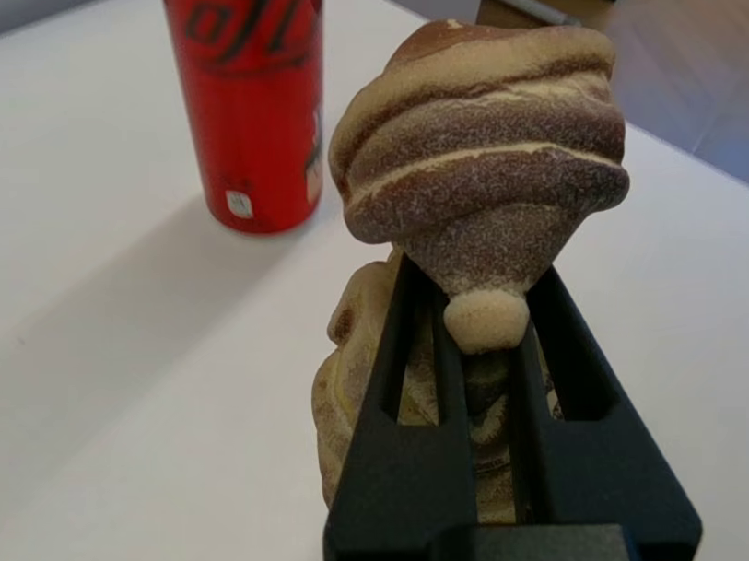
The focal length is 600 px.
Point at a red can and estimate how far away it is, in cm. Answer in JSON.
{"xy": [251, 82], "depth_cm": 21.5}
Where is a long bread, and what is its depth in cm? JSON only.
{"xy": [478, 165], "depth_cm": 8.9}
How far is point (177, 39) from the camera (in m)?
0.209
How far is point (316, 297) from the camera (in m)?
0.267
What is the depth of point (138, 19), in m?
0.380
